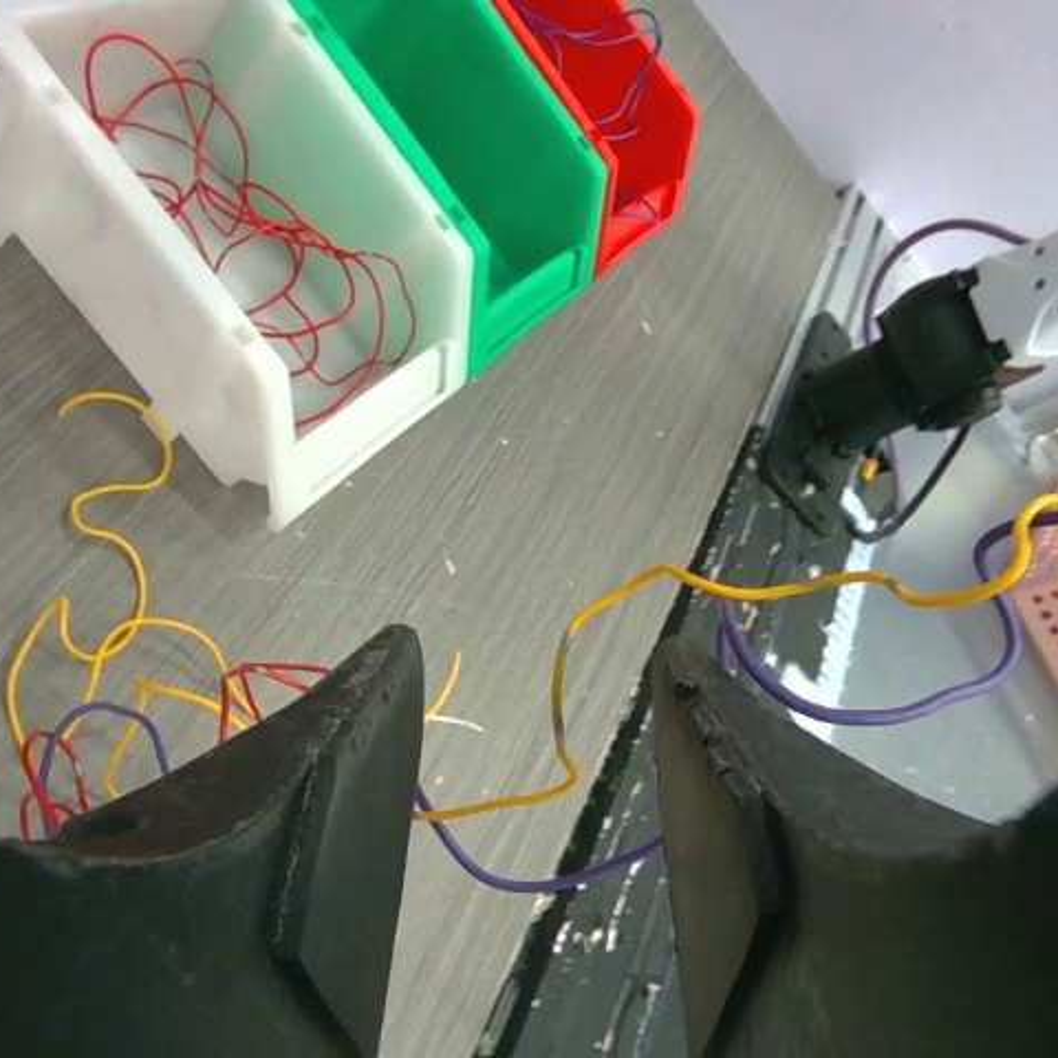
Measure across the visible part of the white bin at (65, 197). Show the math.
Actual size ≈ 13.1 cm
Edges: (75, 303), (347, 85)
Apparent size = √((347 - 75)² + (303 - 85)²) = 349 px
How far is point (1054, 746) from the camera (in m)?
0.756
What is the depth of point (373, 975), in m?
0.109
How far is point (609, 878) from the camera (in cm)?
42.6
